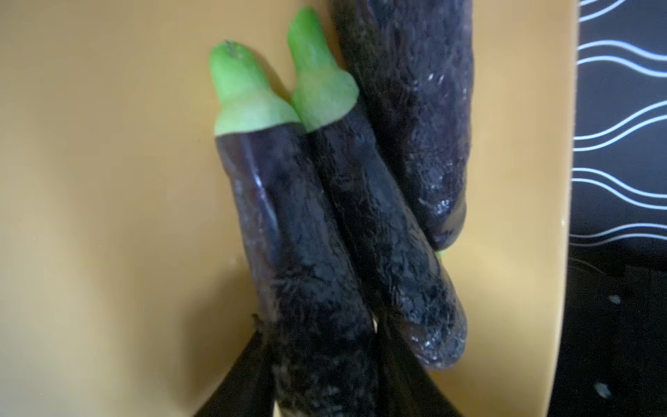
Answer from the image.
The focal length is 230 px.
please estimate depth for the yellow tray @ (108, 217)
5.8 centimetres.
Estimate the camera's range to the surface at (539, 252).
10.9 centimetres.
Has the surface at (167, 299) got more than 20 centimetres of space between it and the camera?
No.
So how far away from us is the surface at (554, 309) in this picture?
11.2 centimetres.
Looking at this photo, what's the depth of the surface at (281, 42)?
7.8 centimetres.
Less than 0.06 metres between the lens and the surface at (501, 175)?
No.
